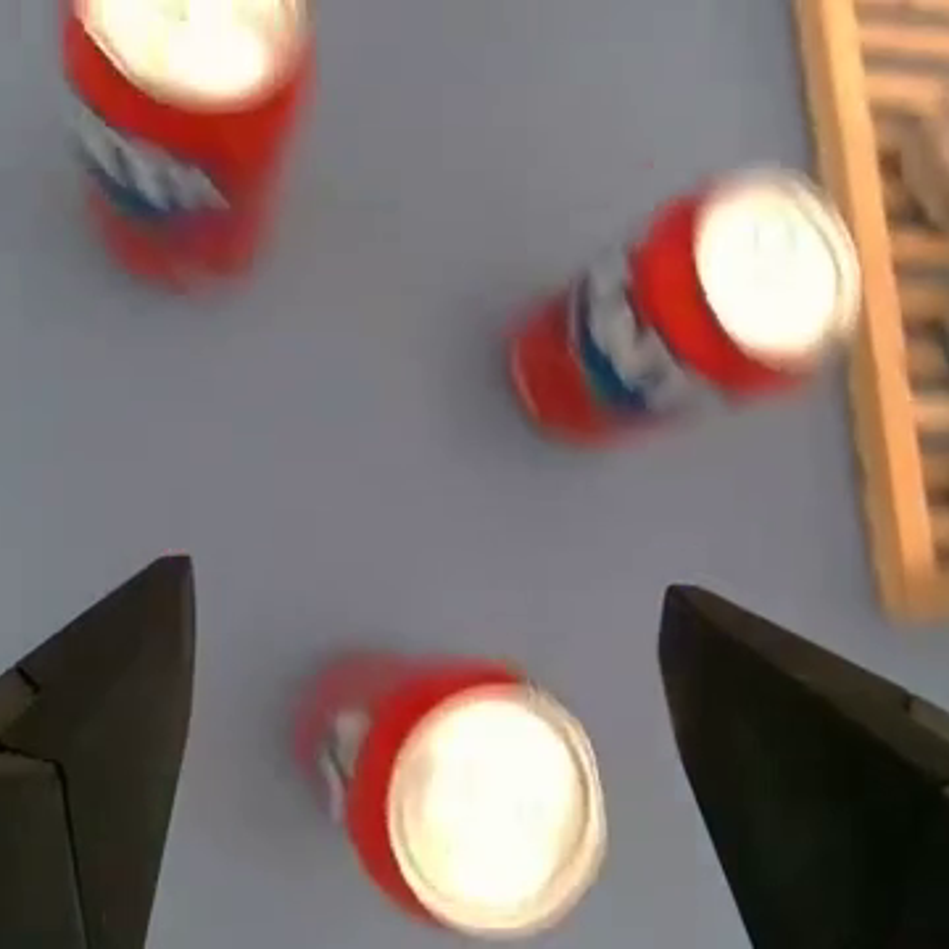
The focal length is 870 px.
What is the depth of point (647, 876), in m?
0.326
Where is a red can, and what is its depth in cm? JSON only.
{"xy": [185, 67], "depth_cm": 20.3}
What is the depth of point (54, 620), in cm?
28.9
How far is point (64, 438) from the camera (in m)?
0.299
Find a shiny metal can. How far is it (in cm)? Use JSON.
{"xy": [444, 752], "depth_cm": 19.5}
